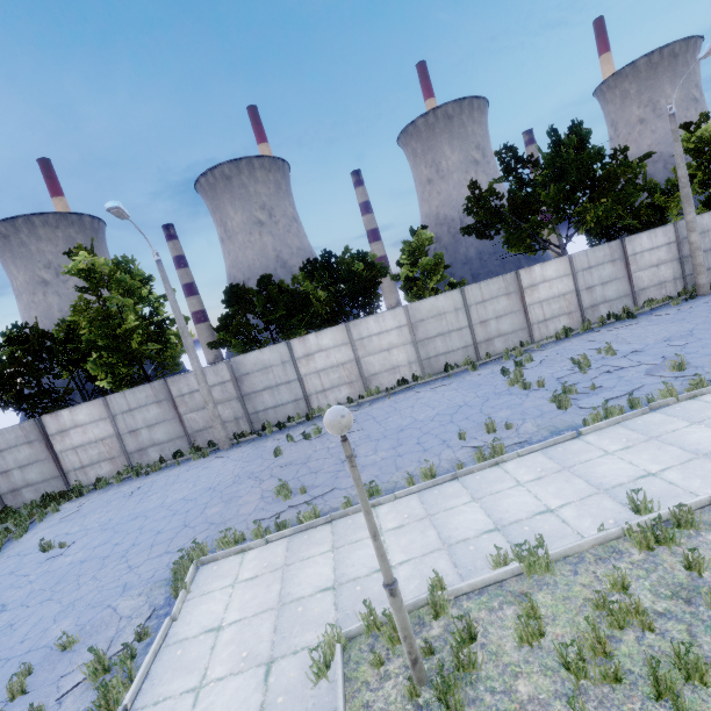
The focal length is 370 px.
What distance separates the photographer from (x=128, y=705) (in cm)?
525

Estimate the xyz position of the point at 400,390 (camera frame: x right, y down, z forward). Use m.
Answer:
(2.09, 1.66, 17.38)

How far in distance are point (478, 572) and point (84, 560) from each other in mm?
10484

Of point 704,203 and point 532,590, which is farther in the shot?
point 704,203

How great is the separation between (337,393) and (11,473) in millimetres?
15129

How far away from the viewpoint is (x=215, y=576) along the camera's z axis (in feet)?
25.2

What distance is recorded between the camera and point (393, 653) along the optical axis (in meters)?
4.84

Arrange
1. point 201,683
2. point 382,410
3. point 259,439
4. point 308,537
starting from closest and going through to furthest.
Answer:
1. point 201,683
2. point 308,537
3. point 382,410
4. point 259,439

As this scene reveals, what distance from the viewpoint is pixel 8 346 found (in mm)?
20762

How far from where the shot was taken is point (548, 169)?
20.7 metres

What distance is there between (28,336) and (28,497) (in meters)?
9.06

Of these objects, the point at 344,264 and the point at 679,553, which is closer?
the point at 679,553

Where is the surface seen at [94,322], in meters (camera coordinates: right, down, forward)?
(-12.30, -1.56, 17.71)

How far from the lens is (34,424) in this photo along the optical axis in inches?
664

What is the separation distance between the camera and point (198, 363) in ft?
52.8

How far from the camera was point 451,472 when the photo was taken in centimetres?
887

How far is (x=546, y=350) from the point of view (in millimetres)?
16696

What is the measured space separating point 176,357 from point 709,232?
28.8 meters

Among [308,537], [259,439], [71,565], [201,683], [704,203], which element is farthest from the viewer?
[704,203]

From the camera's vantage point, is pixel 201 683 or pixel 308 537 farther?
pixel 308 537

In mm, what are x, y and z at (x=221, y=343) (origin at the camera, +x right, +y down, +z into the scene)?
(-7787, -702, 21679)

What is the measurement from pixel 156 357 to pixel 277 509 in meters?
13.0

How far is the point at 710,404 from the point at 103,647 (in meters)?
13.2
